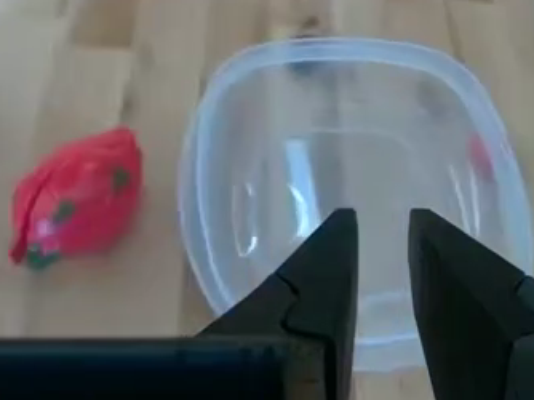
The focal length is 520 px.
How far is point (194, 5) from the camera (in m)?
0.349
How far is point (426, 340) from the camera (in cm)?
9.2
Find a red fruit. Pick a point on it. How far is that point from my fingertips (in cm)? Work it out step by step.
Where the fingertips would meet: pixel (392, 238), depth ~ 11.0 cm
Red fruit: pixel (75, 197), depth ~ 22.8 cm
Ahead = object depth - fingertip depth = 22.8 - 11.0 = 11.8 cm
Right of the fingertips ~ -12.9 cm
Down from the fingertips ~ 0.3 cm
Straight-line distance = sqrt(ahead**2 + right**2 + down**2) = sqrt(11.8**2 + (-12.9)**2 + 0.3**2) = 17.5 cm
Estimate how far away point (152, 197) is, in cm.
28.0
